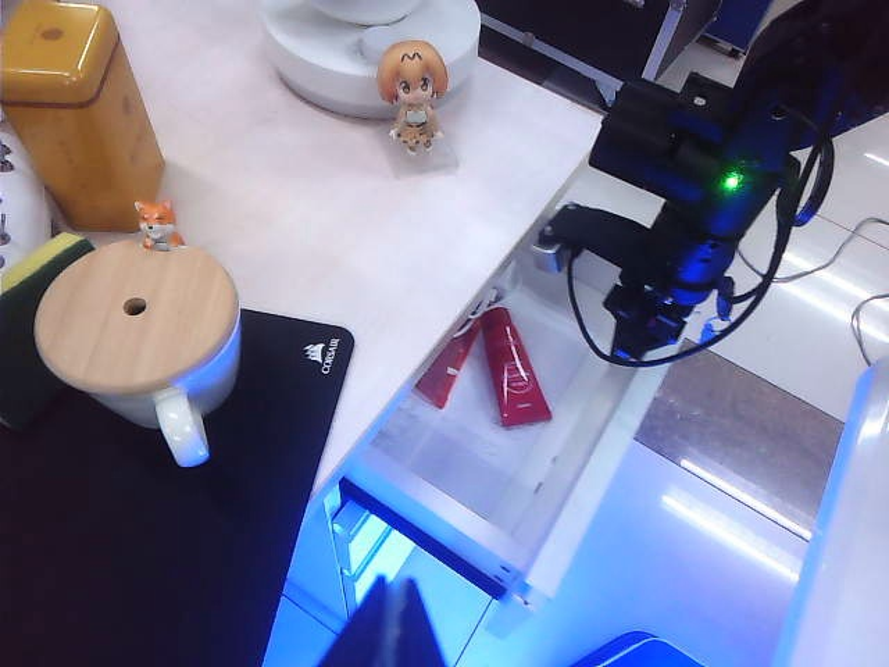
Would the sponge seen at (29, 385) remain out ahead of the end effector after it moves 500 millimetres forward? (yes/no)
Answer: No
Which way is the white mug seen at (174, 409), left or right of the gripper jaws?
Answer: left
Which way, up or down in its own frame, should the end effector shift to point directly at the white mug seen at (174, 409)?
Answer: down
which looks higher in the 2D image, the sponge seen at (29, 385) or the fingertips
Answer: The sponge seen at (29, 385)
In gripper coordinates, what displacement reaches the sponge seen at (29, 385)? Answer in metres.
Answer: 0.249 left; 0.131 down; 0.251 forward
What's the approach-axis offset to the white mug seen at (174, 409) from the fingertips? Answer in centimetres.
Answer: 20.7
